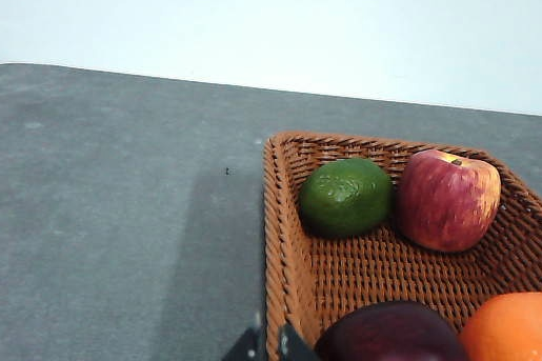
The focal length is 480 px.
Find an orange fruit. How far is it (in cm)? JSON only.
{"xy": [530, 342], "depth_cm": 21.0}
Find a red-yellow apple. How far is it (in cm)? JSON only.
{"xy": [446, 192], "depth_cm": 32.7}
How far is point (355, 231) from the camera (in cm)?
34.9
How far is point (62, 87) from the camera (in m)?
0.62
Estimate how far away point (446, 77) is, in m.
0.72
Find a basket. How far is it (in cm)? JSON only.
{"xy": [318, 278], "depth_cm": 32.3}
